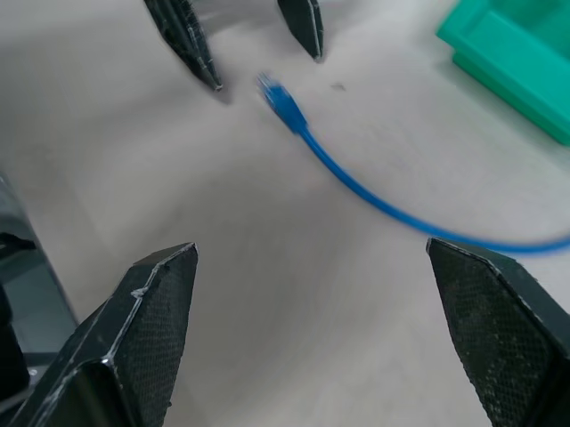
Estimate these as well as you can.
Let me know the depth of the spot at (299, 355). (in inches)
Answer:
5.7 in
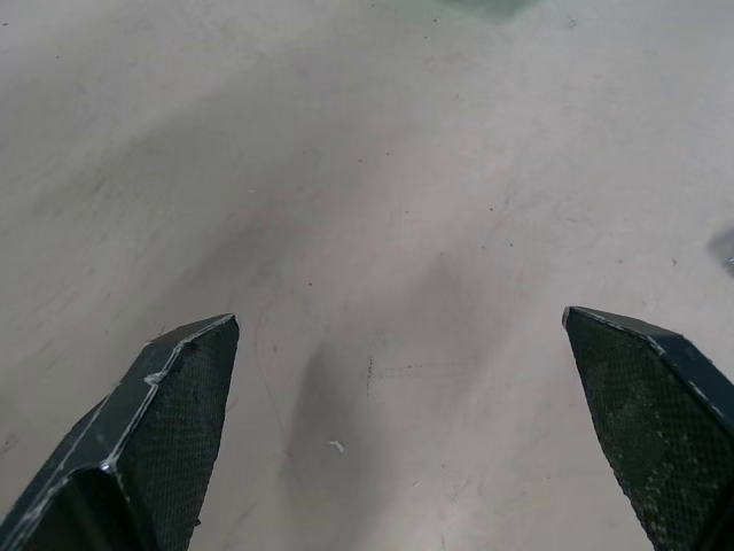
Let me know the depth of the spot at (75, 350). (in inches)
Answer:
4.9 in
